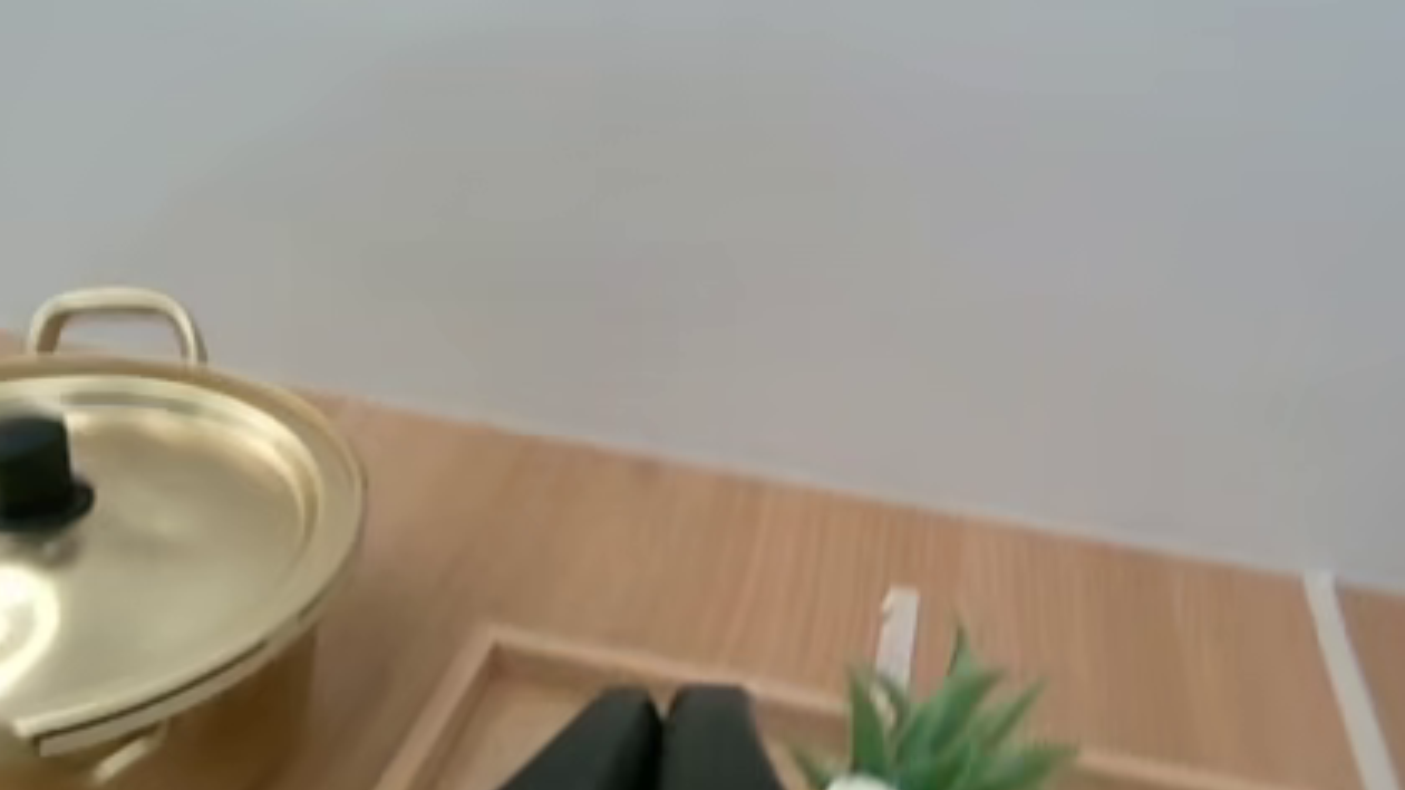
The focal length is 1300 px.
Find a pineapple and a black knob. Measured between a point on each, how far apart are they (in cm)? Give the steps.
Pineapple: at (931, 764), depth ≈ 32.2 cm
Black knob: at (18, 450), depth ≈ 32.4 cm
Offset across the image ≈ 24.2 cm
Depth offset = 32.4 − 32.2 = 0.2 cm
Distance = √(offset across the image² + depth offset²) = √(24.2² + 0.2²) = 24.2 cm
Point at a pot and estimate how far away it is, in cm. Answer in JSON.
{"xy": [41, 580], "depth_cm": 32.0}
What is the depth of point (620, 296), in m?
0.511
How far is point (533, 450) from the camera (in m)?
0.536
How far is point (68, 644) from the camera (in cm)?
30.7
